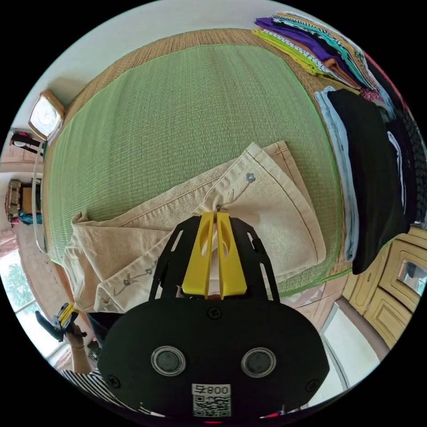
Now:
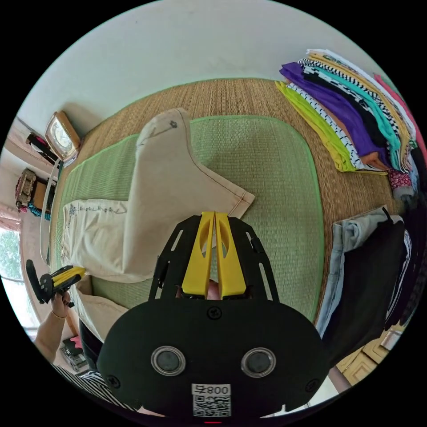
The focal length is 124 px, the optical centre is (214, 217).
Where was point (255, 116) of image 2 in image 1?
[238, 45]
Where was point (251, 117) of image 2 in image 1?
[235, 45]
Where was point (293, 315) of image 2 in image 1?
on the gripper
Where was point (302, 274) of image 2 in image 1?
[307, 122]
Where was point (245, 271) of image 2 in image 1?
on the gripper
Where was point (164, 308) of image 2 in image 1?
on the gripper
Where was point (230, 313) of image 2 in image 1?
on the gripper
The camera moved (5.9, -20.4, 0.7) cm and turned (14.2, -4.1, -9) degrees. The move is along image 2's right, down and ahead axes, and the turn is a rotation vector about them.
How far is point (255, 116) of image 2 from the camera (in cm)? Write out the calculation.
Same point in image 1: (238, 45)
Lens distortion: too large to triangulate
Estimated depth ≈ 23.2 cm
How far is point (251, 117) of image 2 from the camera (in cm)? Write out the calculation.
Same point in image 1: (235, 45)
Lens distortion: too large to triangulate
Estimated depth ≈ 23.3 cm
